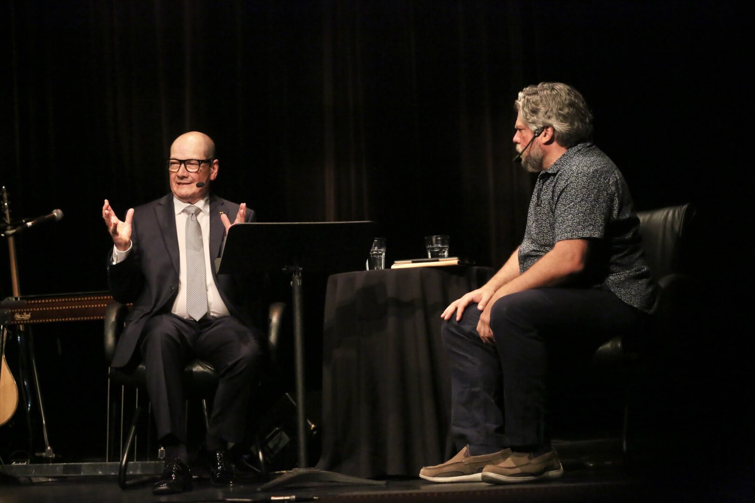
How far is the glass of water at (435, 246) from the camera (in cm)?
659.0
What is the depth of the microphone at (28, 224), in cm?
723.4
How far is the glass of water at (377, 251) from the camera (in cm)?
671.1
